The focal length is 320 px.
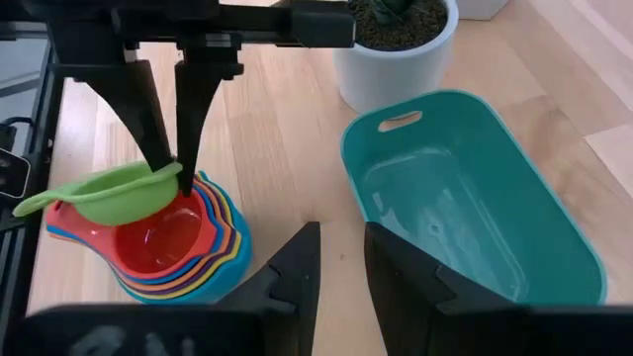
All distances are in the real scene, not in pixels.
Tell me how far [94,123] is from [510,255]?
399 millimetres

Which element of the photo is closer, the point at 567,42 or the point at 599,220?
the point at 599,220

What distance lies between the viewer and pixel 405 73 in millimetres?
235

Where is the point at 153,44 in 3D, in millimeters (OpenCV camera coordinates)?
(-189, -155, 377)

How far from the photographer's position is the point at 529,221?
20.1cm

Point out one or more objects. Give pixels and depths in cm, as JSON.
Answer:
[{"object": "green cup", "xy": [109, 193], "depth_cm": 14.1}, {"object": "measuring cups", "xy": [169, 246], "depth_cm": 20.8}, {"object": "teal basket", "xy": [465, 198], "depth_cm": 24.1}, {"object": "round white pot", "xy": [397, 40], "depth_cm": 23.4}]

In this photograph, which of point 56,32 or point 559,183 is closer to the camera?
point 56,32

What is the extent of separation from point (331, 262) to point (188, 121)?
142 millimetres

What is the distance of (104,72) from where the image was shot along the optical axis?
130mm

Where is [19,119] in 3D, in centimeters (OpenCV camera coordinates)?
(-30.6, -5.9, 33.1)

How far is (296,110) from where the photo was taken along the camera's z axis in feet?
0.999

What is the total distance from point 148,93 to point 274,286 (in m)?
0.119

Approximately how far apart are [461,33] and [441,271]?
32.1 cm

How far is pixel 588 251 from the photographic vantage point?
0.164 metres

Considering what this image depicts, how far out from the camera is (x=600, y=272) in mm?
157

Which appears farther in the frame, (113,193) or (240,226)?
(240,226)

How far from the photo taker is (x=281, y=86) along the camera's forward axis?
0.321m

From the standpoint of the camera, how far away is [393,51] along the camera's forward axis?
224 millimetres
